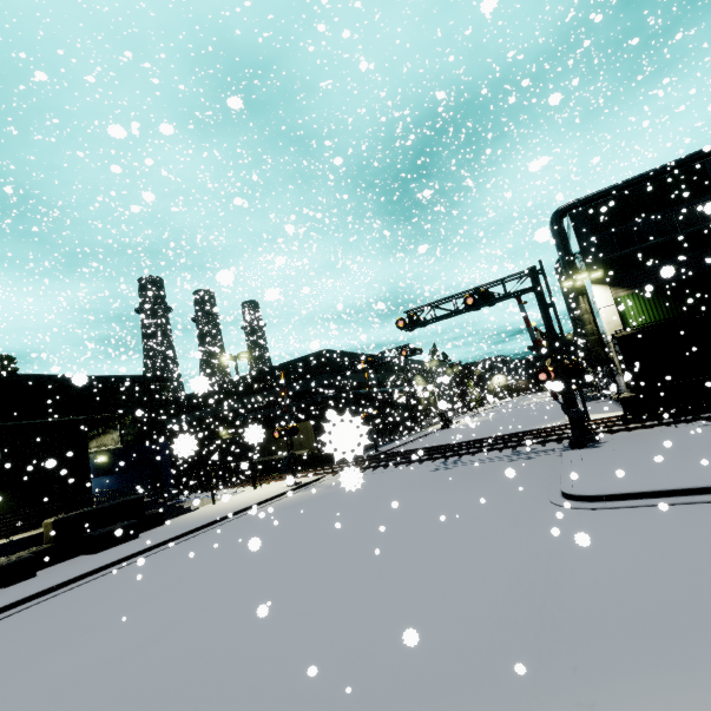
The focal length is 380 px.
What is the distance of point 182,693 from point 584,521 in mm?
8992

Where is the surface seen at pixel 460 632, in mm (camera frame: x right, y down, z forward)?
(1632, 4317, 5854)

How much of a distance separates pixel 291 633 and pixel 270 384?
1409 inches

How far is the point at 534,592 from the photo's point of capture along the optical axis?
654 centimetres

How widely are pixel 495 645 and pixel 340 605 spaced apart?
3.32 m

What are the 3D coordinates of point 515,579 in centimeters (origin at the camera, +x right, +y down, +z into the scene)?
(304, 426, 713)

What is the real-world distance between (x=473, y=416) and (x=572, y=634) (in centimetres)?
6438

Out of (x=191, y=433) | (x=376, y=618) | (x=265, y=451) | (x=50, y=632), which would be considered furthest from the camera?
(x=191, y=433)

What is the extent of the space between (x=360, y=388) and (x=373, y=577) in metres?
34.3

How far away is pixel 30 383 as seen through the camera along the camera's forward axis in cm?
2307

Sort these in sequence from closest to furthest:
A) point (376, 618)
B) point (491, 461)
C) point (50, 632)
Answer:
1. point (376, 618)
2. point (50, 632)
3. point (491, 461)

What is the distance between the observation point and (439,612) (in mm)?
6550

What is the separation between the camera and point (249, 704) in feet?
17.3

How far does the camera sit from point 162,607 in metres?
9.44

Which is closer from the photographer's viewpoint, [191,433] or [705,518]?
[705,518]

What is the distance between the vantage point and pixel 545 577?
6.99 m

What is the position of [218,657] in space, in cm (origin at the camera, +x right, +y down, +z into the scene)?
(-240, 531, 663)

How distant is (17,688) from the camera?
23.1 feet

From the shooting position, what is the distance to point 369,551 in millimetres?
10317

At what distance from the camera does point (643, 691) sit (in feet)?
13.5

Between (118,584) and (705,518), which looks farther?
(118,584)

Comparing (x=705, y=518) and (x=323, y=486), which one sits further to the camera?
(x=323, y=486)

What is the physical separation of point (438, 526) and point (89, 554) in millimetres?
15419
